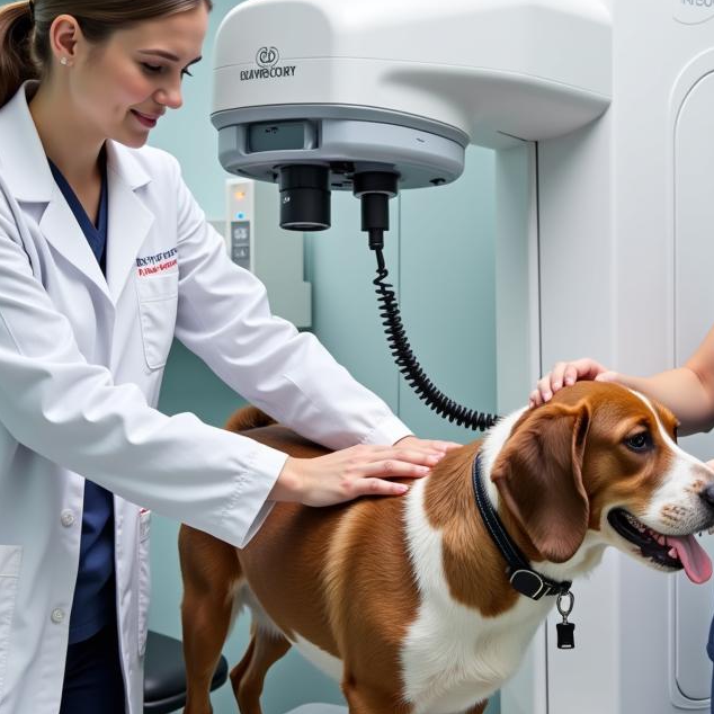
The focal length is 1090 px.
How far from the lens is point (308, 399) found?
1368 millimetres

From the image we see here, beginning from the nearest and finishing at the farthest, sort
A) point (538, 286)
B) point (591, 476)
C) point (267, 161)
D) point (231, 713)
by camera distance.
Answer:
point (591, 476), point (267, 161), point (538, 286), point (231, 713)

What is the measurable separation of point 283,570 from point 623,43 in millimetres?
782

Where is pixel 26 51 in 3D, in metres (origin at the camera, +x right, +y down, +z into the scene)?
(-0.39, -0.36, 1.29)

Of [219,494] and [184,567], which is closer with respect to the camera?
[219,494]

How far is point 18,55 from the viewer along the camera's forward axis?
4.22ft

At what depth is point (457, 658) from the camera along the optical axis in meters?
1.06

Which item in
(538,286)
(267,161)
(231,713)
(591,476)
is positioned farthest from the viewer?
(231,713)

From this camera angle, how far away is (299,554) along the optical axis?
3.86 feet

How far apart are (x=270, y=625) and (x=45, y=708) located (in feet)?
1.00

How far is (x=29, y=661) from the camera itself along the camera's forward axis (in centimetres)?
118

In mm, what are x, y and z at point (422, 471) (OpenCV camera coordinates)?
(72, 124, 1187)

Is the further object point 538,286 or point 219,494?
point 538,286

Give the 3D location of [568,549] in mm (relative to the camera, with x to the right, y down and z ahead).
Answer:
(193, 176, 992)

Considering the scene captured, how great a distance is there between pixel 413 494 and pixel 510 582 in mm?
149

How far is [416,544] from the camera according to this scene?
1.08 m

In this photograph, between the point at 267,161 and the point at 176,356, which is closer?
the point at 267,161

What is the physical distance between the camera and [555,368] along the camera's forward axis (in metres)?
1.23

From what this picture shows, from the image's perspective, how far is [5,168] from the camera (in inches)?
46.9

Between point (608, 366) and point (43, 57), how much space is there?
782mm

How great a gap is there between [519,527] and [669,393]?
0.42m

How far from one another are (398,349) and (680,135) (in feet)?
1.56

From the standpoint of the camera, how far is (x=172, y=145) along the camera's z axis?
315cm
